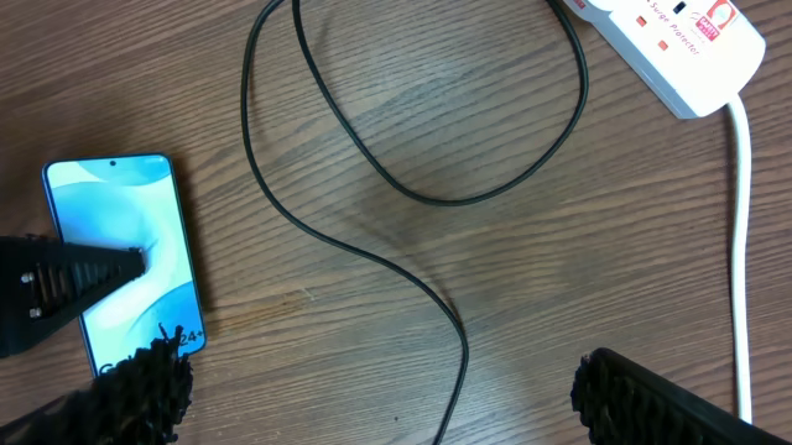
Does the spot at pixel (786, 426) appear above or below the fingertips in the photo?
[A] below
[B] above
A
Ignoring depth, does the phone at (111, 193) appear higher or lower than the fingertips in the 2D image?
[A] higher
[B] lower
A
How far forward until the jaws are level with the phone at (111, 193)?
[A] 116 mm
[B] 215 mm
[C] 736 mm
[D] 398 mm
B
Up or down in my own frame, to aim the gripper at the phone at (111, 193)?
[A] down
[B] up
A
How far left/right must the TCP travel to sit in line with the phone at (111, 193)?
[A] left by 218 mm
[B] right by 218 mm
A
